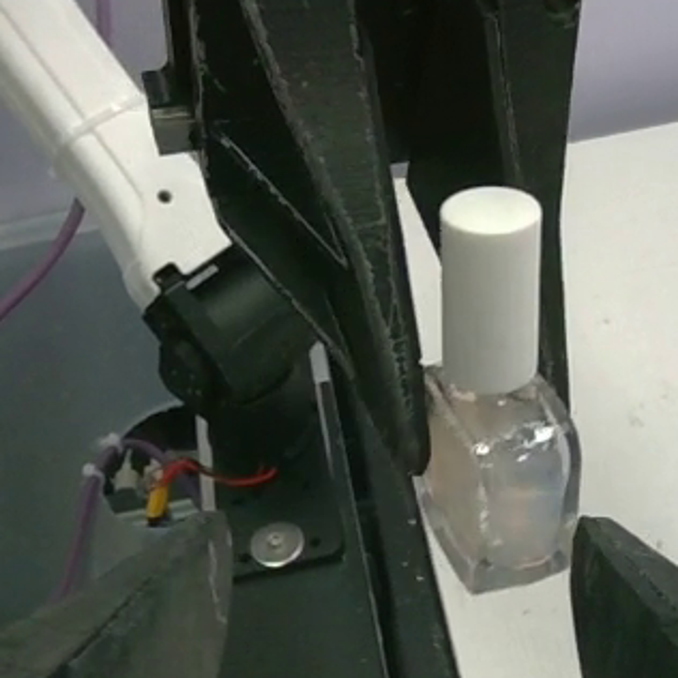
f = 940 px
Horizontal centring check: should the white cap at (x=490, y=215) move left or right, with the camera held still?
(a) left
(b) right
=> (a)
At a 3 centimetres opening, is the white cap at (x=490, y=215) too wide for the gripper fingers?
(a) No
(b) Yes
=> (a)
